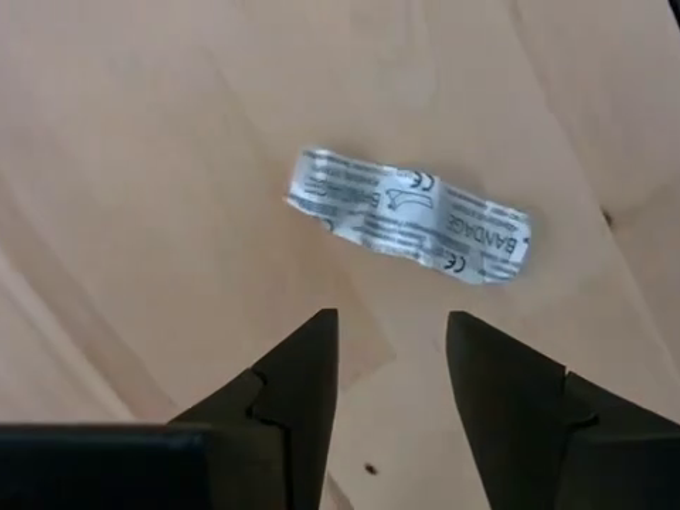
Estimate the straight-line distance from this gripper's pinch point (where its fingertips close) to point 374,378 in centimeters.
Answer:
6.1

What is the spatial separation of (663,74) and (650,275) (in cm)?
7.2

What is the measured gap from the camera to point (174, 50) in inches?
5.62

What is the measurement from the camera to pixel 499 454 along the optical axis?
0.253 feet

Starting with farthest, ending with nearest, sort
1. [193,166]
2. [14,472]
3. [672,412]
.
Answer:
1. [672,412]
2. [193,166]
3. [14,472]

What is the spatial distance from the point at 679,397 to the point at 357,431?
0.130 m

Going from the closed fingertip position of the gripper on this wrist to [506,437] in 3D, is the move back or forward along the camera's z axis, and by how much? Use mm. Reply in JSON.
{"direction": "back", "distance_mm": 35}

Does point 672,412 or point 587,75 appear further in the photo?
point 672,412

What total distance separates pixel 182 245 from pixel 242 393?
95 mm

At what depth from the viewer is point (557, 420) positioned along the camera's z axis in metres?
0.060

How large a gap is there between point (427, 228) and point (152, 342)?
10.0cm

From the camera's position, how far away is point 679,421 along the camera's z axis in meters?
0.179

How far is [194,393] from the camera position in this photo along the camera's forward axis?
0.159 meters

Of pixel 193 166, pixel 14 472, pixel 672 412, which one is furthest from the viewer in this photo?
pixel 672 412

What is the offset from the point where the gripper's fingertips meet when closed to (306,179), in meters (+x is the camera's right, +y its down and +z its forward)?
(-0.024, -0.044, 0.038)

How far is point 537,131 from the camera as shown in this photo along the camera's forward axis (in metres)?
0.157

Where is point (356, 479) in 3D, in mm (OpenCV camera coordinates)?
(6, 84, 169)

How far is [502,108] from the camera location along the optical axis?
0.507 ft

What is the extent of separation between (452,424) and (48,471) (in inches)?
6.15

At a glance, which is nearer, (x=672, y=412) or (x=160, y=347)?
(x=160, y=347)

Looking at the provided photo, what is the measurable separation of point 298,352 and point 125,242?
0.095 metres

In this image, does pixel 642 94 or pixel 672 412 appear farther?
pixel 672 412

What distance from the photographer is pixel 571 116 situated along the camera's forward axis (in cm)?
15.7

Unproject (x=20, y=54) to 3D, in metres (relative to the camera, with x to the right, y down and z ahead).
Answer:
(-0.096, -0.060, 0.139)

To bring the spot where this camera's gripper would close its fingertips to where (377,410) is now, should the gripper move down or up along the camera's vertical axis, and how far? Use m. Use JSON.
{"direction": "down", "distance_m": 0.036}

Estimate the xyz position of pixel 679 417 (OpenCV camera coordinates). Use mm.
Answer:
(137, 65, 179)

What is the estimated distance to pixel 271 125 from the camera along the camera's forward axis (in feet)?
0.488
